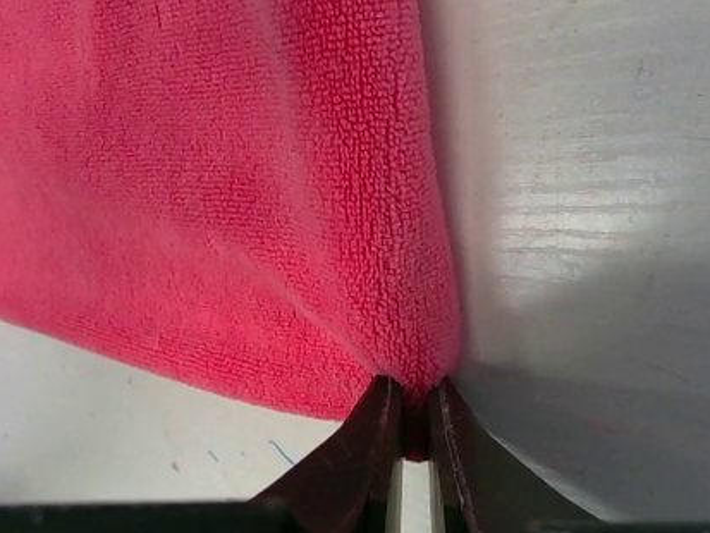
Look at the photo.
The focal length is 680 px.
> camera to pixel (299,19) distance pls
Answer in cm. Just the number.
13.2
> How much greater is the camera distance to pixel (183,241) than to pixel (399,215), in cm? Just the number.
5.0
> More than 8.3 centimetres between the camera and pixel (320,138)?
Yes.
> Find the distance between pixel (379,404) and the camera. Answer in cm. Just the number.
12.3
